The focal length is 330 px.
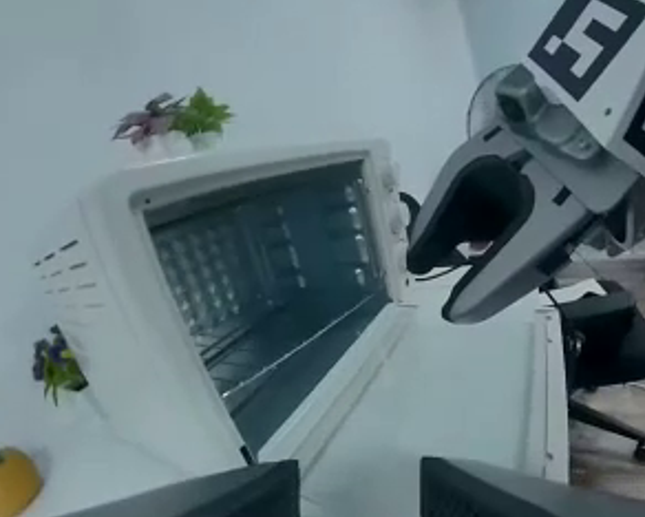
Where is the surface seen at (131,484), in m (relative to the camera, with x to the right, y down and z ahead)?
(-0.216, 0.239, 0.293)

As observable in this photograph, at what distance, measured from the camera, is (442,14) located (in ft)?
7.460

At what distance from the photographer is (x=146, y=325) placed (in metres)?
0.192

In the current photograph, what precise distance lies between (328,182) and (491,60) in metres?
2.606

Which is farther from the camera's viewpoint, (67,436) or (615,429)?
(615,429)

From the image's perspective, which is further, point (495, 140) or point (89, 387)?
point (89, 387)

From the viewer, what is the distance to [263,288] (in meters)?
0.610

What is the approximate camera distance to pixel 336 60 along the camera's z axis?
1.219 m

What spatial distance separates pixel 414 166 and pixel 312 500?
5.742 feet

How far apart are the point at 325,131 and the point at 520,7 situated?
2.228 meters

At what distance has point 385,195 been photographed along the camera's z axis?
470 mm

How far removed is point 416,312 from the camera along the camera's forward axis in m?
0.475

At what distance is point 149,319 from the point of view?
192 mm

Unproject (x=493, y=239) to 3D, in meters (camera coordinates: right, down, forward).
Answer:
(0.119, -0.015, 0.216)

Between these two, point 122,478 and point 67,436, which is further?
point 67,436

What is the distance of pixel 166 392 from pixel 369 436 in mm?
178

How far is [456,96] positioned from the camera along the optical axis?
7.872 ft
